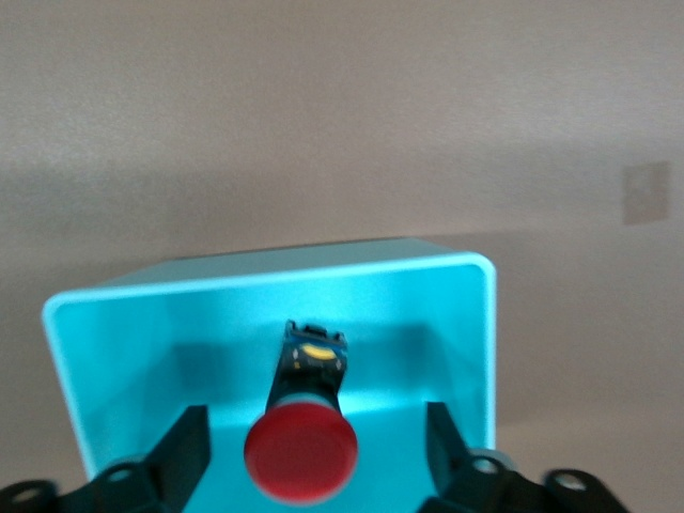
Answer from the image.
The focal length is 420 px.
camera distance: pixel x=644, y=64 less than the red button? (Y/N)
N

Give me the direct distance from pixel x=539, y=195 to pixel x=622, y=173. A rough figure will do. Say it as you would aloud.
four centimetres

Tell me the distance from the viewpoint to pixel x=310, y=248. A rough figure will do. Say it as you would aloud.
twenty centimetres

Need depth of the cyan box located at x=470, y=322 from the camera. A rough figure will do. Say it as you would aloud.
fifteen centimetres

